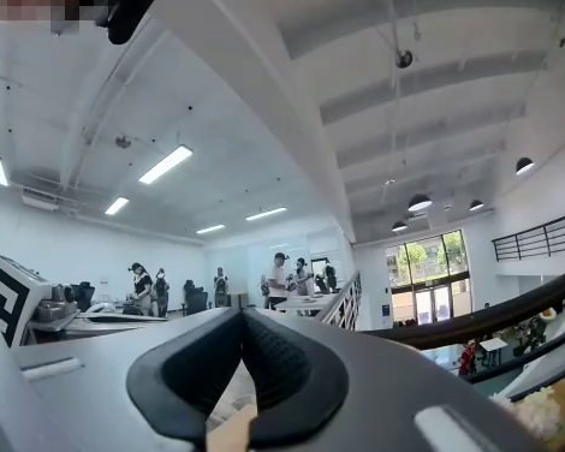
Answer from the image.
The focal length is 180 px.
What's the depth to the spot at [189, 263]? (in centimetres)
around 596.1 centimetres
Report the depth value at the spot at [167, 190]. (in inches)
around 161.3 inches
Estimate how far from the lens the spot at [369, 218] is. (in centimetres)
around 687.8 centimetres
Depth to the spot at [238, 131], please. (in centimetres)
around 281.5 centimetres
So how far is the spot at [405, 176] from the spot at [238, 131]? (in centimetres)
around 457.5 centimetres
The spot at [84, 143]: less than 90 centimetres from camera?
no
